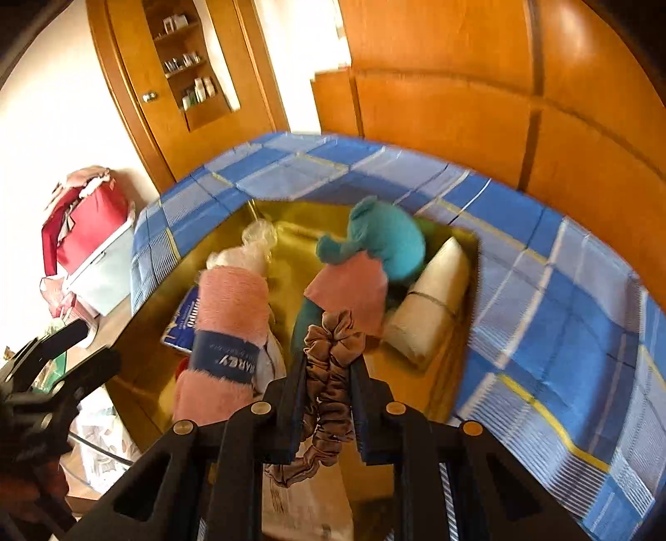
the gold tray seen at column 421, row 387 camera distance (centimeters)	17
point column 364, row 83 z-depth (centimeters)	40
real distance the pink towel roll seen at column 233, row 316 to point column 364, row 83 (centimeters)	54
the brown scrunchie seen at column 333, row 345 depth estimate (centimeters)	11
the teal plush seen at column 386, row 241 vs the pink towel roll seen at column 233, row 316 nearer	pink towel roll
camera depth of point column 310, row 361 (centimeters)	11
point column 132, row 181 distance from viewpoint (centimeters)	115
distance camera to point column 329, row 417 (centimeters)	10
